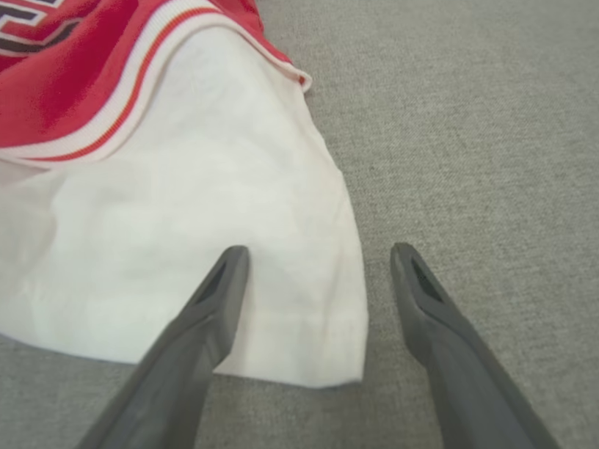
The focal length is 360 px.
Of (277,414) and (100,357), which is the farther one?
(100,357)

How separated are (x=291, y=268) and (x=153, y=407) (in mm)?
53

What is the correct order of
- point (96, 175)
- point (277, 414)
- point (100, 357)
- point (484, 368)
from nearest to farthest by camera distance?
point (484, 368)
point (277, 414)
point (100, 357)
point (96, 175)

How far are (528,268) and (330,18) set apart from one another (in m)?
0.17

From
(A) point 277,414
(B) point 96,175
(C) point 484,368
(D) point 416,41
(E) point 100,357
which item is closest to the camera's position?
(C) point 484,368

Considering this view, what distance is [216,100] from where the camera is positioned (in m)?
0.13

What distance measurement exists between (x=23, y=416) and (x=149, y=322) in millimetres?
39

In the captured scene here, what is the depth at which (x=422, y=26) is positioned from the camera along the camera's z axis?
0.19 metres

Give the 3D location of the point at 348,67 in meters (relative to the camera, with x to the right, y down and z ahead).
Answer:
(0.023, -0.073, 0.169)

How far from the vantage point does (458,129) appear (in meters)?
0.13

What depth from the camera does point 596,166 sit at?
0.376 feet

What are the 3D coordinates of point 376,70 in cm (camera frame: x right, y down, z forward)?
(3.6, -7.0, 16.5)

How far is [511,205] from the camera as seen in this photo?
0.11 metres

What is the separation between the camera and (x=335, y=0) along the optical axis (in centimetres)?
22.2

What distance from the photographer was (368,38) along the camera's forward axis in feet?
0.60

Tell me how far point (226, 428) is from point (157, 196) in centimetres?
7.8

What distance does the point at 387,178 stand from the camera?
4.87 inches

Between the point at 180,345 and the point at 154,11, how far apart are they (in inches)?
4.59

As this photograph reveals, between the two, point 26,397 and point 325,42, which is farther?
point 325,42

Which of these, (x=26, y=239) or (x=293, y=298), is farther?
(x=26, y=239)

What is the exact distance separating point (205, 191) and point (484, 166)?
0.10 m

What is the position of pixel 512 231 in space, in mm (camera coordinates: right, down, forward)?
(66, 2, 105)

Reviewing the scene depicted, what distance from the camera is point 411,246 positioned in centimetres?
10.2
